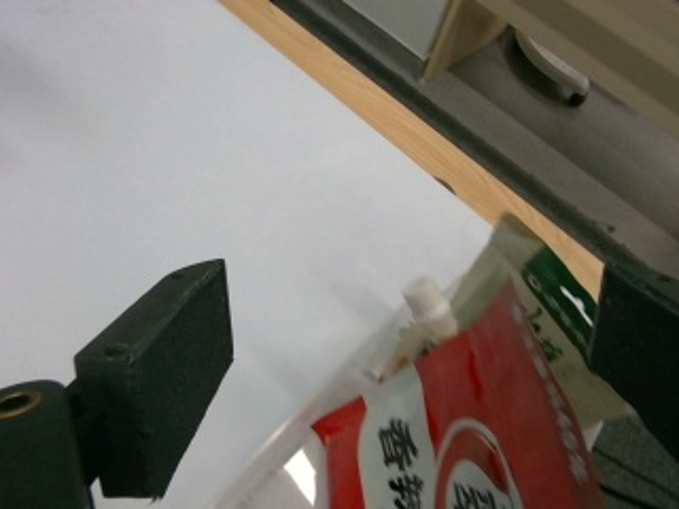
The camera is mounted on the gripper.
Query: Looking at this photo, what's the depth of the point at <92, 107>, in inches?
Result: Around 18 in.
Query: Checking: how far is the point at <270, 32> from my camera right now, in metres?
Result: Roughly 0.59 m.
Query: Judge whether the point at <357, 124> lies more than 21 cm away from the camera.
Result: yes
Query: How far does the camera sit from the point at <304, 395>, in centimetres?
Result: I'd estimate 34 cm.
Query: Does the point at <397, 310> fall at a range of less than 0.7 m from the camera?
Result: yes
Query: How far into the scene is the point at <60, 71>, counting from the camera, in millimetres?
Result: It's roughly 464 mm from the lens.
